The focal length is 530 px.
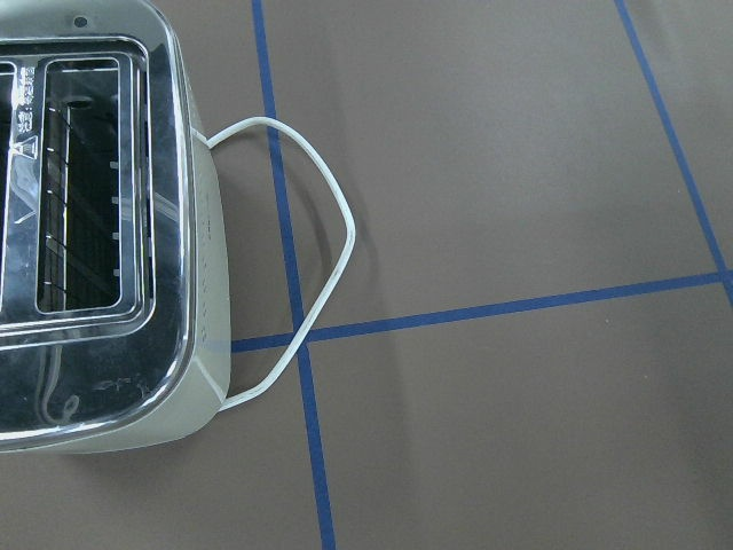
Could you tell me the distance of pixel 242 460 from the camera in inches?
15.95

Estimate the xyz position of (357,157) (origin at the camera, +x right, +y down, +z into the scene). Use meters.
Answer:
(-0.008, -0.111, 0.494)

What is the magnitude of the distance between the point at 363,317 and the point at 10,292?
0.859 feet

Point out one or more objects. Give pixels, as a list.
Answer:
- white cord (351, 229)

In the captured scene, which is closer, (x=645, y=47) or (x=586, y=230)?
(x=586, y=230)

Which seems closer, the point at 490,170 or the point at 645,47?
the point at 490,170

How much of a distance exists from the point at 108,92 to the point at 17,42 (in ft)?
0.16

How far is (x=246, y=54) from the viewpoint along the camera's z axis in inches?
20.23

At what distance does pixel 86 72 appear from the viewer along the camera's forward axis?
0.958 ft

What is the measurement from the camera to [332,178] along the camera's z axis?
0.46 metres

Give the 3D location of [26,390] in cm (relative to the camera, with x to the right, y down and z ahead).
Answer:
(-14.9, 4.9, 23.2)

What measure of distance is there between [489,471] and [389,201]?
245 mm

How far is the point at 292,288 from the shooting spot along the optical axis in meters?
0.45

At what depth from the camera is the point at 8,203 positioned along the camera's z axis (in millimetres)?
260

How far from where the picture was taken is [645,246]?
19.71 inches

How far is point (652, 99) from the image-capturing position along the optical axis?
21.83 inches

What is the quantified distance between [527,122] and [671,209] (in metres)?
0.16

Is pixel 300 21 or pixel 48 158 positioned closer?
pixel 48 158
